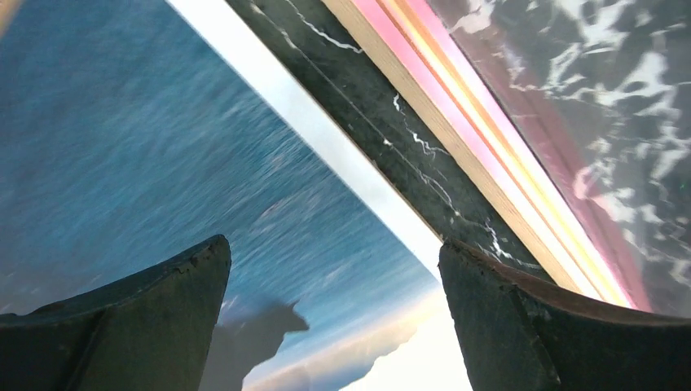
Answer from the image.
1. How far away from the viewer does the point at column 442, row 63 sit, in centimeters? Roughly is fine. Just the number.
15
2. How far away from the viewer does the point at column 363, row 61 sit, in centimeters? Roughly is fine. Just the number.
15
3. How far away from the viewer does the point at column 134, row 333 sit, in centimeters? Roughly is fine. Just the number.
8
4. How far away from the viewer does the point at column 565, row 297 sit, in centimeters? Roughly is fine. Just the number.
8
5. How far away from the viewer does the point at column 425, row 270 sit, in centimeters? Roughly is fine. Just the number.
21
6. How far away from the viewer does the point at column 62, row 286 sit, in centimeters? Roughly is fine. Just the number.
22
